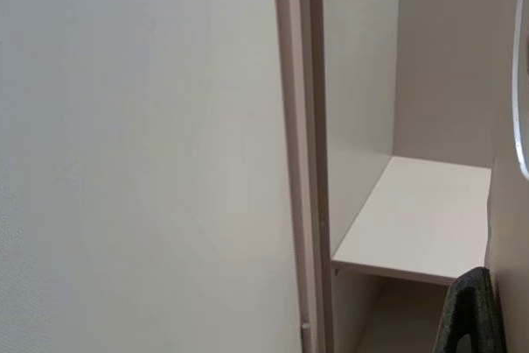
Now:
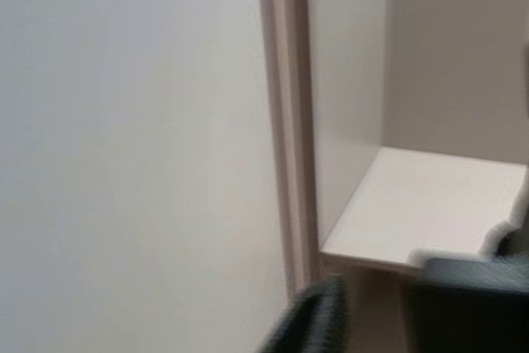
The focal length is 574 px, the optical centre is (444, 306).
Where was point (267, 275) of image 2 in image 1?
[278, 282]
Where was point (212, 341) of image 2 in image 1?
[224, 346]
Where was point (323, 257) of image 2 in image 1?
[335, 265]
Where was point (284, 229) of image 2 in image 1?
[295, 237]
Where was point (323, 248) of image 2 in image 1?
[334, 256]
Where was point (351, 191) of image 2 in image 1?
[361, 199]
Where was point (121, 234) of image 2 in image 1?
[140, 241]
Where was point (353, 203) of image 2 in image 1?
[362, 211]
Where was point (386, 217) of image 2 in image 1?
[394, 225]
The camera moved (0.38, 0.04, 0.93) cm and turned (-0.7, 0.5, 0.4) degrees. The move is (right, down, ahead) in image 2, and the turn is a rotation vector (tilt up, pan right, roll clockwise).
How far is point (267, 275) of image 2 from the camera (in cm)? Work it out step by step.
Match in image 1: (278, 282)
Lens distortion: small
With the camera's turn undone = (278, 282) rotated by (0.7, -0.5, -0.4) degrees = (272, 276)
Disparity in x = 272 − 267 = 5 px, too small to triangulate
Estimated depth ≈ 82.9 cm
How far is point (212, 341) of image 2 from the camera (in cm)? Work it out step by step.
Match in image 1: (224, 346)
Lens distortion: small
With the camera's turn undone = (224, 346) rotated by (0.7, -0.5, -0.4) degrees = (219, 341)
Disparity in x = 219 − 212 = 7 px, too small to triangulate
Estimated depth ≈ 64.6 cm
